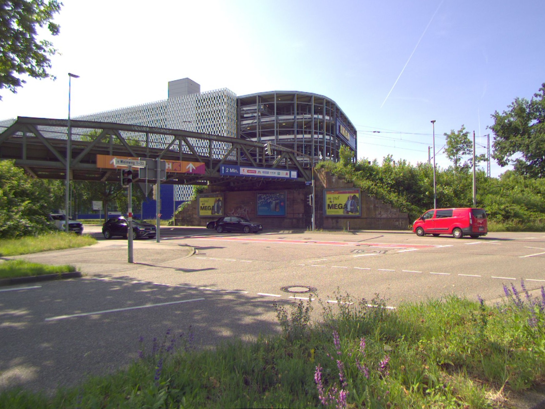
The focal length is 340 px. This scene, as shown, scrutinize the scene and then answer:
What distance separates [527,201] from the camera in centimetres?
3966

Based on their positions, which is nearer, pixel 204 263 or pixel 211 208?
pixel 204 263

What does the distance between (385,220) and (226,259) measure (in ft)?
84.0

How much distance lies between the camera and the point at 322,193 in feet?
119

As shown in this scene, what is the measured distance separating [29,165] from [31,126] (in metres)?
4.20

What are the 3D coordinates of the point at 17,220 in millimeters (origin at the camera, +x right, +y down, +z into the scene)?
(-13796, 839, 17931)

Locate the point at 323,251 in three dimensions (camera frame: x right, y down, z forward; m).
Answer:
(2.14, 1.88, 14.03)

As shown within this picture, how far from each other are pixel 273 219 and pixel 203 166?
10.9 metres

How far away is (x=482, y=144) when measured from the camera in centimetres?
5658

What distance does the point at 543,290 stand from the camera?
667 cm

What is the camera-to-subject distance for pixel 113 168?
27.5m

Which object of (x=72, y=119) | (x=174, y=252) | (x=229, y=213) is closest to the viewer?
(x=174, y=252)

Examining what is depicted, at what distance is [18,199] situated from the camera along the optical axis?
20616mm

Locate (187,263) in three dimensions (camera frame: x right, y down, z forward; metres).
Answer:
(-2.77, 1.83, 10.83)

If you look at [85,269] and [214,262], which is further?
[214,262]

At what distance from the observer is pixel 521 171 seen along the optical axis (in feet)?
177

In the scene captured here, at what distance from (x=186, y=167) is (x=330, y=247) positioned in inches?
747

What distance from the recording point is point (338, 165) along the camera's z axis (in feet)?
123

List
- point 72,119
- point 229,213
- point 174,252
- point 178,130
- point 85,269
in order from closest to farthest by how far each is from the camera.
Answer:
point 85,269 < point 174,252 < point 72,119 < point 178,130 < point 229,213

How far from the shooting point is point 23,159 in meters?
24.4

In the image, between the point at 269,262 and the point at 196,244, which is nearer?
the point at 269,262

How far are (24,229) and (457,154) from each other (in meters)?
44.7

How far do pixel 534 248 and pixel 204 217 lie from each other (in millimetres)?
34493
